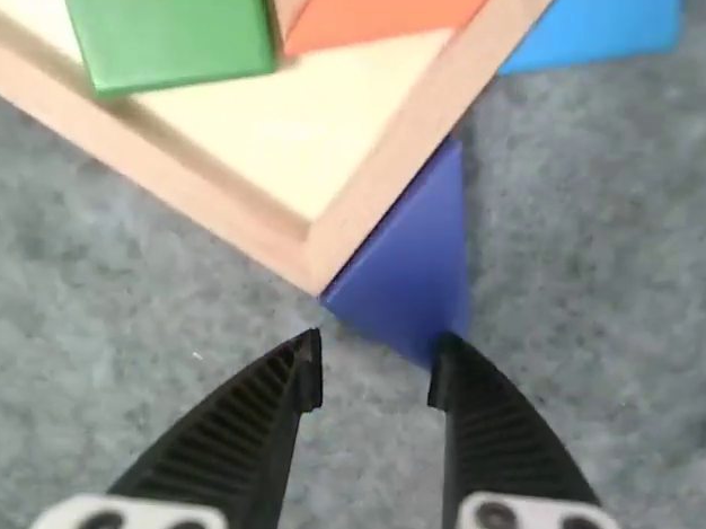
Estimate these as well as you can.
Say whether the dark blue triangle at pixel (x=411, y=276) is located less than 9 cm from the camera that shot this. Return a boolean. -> false
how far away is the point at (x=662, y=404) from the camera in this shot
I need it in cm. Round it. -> 14 cm
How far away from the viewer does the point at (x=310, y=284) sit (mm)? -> 113 mm
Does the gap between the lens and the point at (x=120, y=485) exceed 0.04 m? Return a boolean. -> true
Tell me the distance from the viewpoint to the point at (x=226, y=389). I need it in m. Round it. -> 0.10 m
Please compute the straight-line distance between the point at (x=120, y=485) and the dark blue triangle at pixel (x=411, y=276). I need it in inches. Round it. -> 3 in
